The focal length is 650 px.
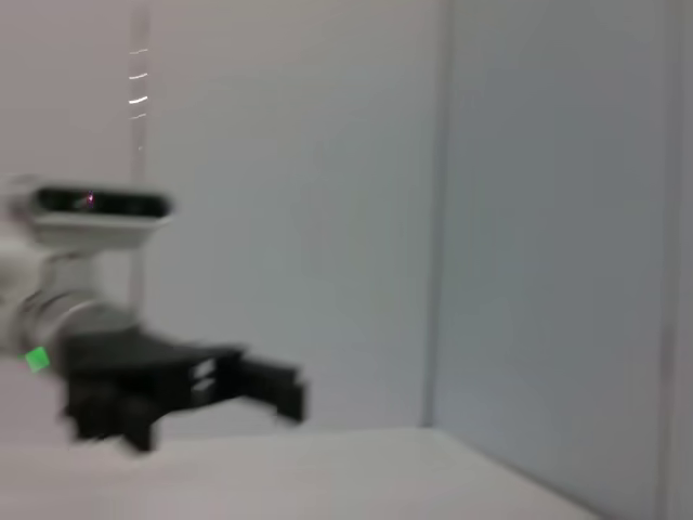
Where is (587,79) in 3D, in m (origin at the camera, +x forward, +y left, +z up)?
(0.692, -0.245, 0.190)

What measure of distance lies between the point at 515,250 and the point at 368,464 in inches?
12.00

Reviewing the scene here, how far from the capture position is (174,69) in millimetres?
755

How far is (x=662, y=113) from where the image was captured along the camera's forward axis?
612 millimetres

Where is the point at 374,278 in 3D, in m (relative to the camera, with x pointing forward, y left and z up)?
(0.887, -0.028, -0.024)

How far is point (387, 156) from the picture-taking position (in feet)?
2.873

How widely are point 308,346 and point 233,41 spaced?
388 millimetres

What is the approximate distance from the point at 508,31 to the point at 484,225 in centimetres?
23.8

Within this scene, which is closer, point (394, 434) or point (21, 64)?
point (21, 64)

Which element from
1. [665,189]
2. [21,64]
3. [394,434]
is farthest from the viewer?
[394,434]

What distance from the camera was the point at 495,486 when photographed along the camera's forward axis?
28.27 inches

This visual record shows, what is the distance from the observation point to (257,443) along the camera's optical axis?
80.4cm

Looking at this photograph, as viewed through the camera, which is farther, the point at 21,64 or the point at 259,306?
the point at 259,306

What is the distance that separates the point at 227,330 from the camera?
31.93 inches

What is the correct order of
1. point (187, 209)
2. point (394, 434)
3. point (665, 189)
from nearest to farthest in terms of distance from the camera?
point (665, 189)
point (187, 209)
point (394, 434)

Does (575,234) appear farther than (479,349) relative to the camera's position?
No

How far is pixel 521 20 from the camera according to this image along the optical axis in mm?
786

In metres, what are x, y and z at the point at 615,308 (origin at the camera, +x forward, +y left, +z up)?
(0.654, -0.259, -0.046)

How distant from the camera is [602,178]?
67.1 centimetres

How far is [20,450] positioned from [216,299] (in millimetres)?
264

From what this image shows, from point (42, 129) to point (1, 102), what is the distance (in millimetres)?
46

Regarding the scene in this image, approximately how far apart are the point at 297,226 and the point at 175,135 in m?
0.182

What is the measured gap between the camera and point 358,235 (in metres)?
0.871
